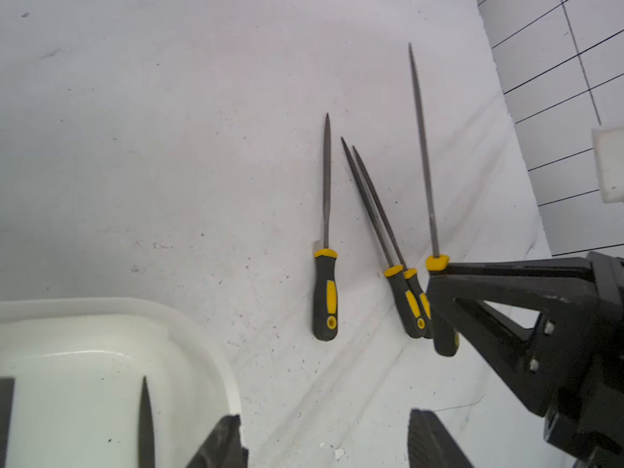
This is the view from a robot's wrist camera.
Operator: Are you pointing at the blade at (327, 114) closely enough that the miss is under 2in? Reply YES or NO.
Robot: YES
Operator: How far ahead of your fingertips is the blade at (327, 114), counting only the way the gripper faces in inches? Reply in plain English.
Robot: Estimated 10.5in.
